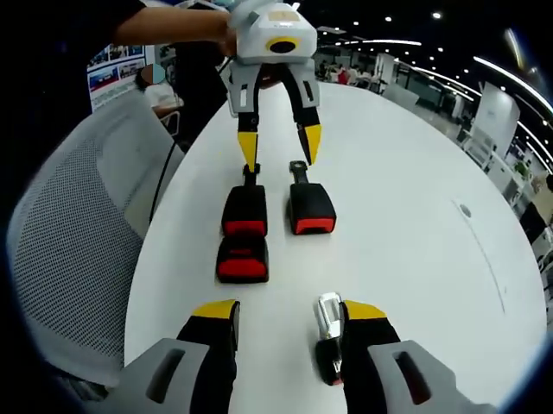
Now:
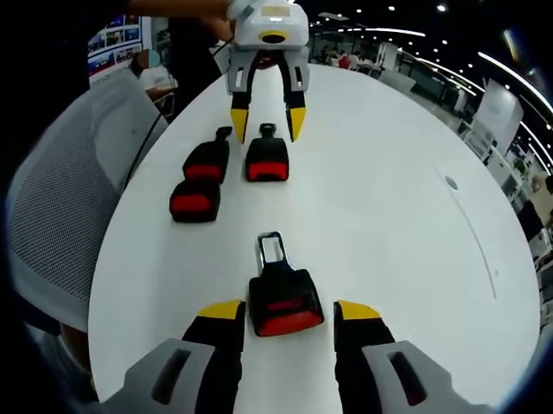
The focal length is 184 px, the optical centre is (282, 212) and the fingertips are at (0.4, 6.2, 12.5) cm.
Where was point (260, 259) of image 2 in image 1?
[321, 321]
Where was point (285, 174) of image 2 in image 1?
[331, 227]
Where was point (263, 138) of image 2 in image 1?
[299, 182]
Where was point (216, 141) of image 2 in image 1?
[248, 186]
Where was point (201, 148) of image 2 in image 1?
[235, 195]
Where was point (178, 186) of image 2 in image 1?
[222, 246]
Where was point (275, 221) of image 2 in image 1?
[327, 276]
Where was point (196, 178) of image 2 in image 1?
[239, 234]
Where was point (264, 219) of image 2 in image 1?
[317, 275]
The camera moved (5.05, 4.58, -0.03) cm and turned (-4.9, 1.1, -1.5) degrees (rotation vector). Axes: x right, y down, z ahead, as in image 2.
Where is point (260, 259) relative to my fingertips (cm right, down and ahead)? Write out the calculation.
Same point in image 1: (321, 321)
Lens distortion: too large to triangulate
Depth by eye ≈ 16.4 cm
Right of the camera = (x - centre x) × depth / focal length = (260 - 282) × 16.4 / 184 = -2.0 cm
Down from the camera = (y - centre y) × depth / focal length = (259 - 212) × 16.4 / 184 = 4.2 cm
Offset = (right, down, depth) - fingertips = (-2.0, 4.2, 16.4) - (0.4, 6.2, 12.5) = (-2.4, -2.0, 3.9) cm
Between the fingers? no
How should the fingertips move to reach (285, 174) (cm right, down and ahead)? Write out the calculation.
Same point in image 1: (331, 227)
Lens distortion: small
With the camera's turn undone = (331, 227) rotated by (4.9, -1.1, 1.5) degrees = (327, 212)
Shift in x = 327 - 285 = 42 px
Pixels from centre = 327 - 282 = 45 px
Depth = (focal length × move right - pixels from centre × move ahead) / shift = (184 × 5.05 - 45 × (-0.03)) / 42 = (929.2 - (-1.35)) / 42 = 930.55 / 42 = 22.2 cm
Right of the camera = (x - centre x) × depth / focal length = (285 - 282) × 22.2 / 184 = 0.4 cm
Down from the camera = (y - centre y) × depth / focal length = (174 - 212) × 22.2 / 184 = -4.6 cm
Offset = (right, down, depth) - fingertips = (0.4, -4.6, 22.2) - (0.4, 6.2, 12.5) = (0.0, -10.8, 9.7) cm
Between the fingers? no
